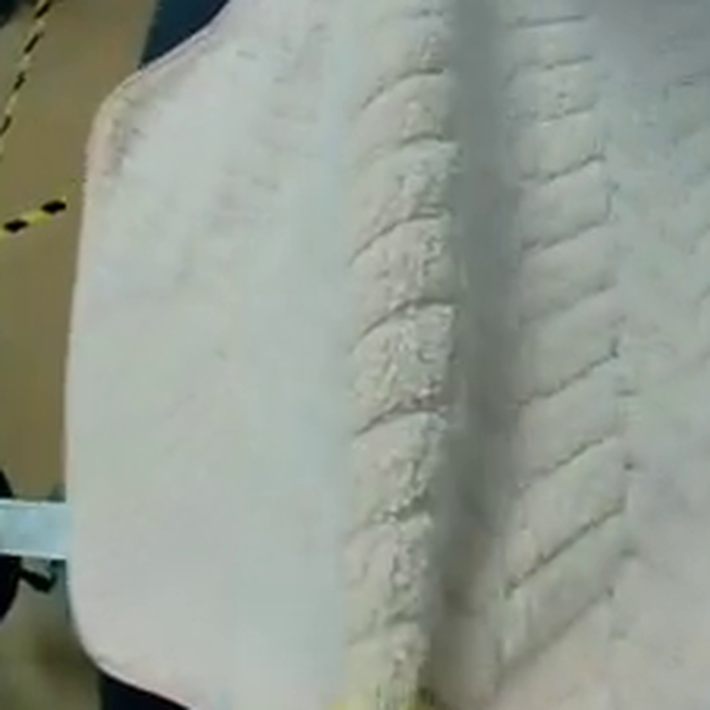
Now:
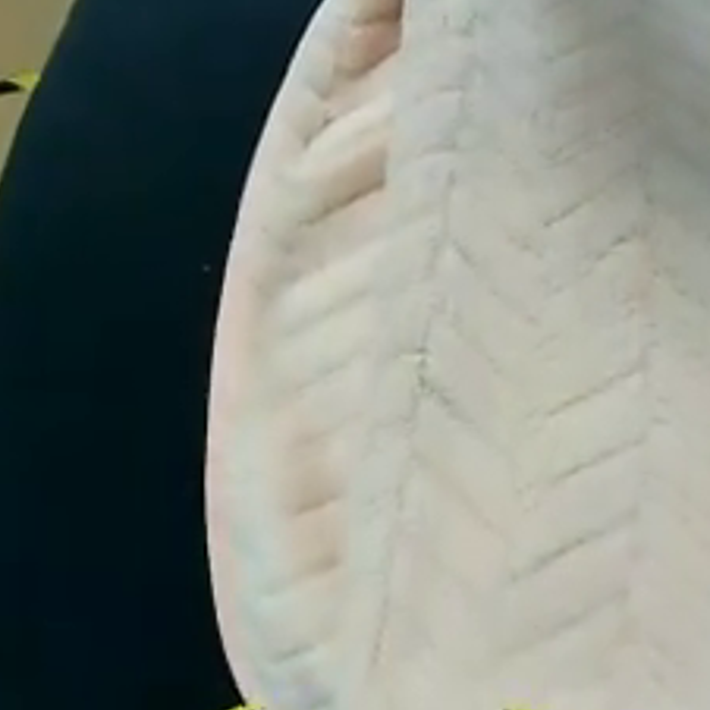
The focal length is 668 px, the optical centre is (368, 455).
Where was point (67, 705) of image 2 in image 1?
hidden
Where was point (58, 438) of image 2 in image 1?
hidden
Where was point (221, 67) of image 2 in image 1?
hidden
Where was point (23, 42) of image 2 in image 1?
hidden
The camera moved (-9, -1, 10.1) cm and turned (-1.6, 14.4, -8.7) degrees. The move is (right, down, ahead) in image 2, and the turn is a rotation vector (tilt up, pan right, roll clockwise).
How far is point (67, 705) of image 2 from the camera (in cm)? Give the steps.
Same point in image 1: hidden, so can't triangulate
Depth by eye ≈ 17.0 cm
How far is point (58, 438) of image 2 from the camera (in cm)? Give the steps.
Same point in image 1: hidden, so can't triangulate
Depth by eye ≈ 17.8 cm
